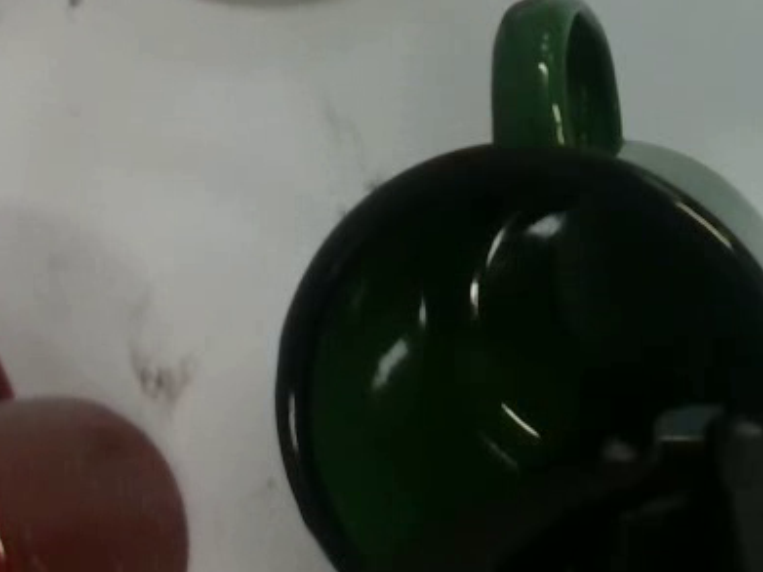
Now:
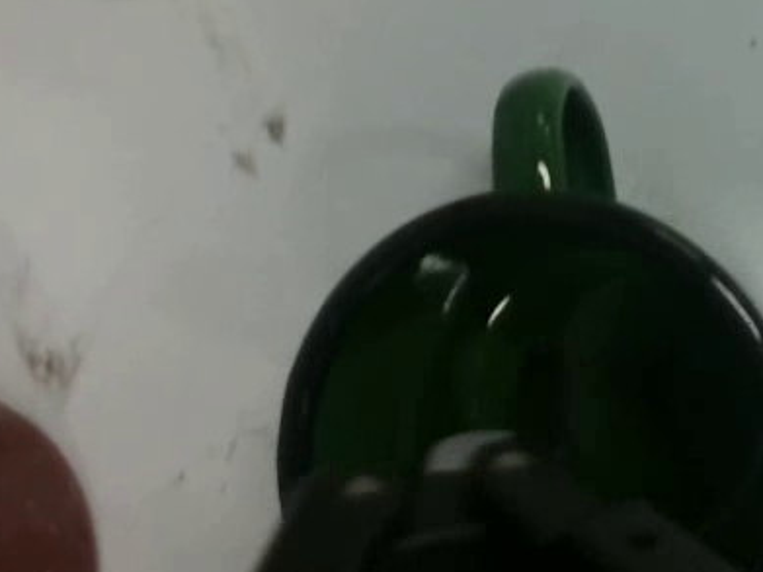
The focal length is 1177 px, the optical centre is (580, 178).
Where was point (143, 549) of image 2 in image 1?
[229, 546]
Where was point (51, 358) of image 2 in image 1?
[161, 375]
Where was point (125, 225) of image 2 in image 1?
[239, 265]
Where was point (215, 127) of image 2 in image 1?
[325, 188]
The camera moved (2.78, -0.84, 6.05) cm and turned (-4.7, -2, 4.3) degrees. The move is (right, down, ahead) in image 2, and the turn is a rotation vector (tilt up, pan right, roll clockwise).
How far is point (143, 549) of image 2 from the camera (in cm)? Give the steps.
Same point in image 1: (229, 546)
Lens distortion: small
With the camera's turn undone = (229, 546) rotated by (4.7, 2, -4.3) degrees = (305, 462)
Disparity in x = 305 - 143 = 162 px
Pixels from centre = 305 - 580 = -275 px
Depth = (focal length * move right - pixels from centre * move ahead) / disparity = (1177 * 2.78 - (-275) * 6.05) / 162 = (3272.06 - (-1663.75)) / 162 = 4935.81 / 162 = 30.5 cm
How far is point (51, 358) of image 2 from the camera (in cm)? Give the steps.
Same point in image 1: (161, 375)
Lens distortion: small
With the camera's turn undone = (161, 375) rotated by (4.7, 2, -4.3) degrees = (223, 304)
Disparity in x = 223 - 51 = 172 px
Pixels from centre = 223 - 580 = -357 px
Depth = (focal length * move right - pixels from centre * move ahead) / disparity = (1177 * 2.78 - (-357) * 6.05) / 172 = (3272.06 - (-2159.85)) / 172 = 5431.91 / 172 = 31.6 cm
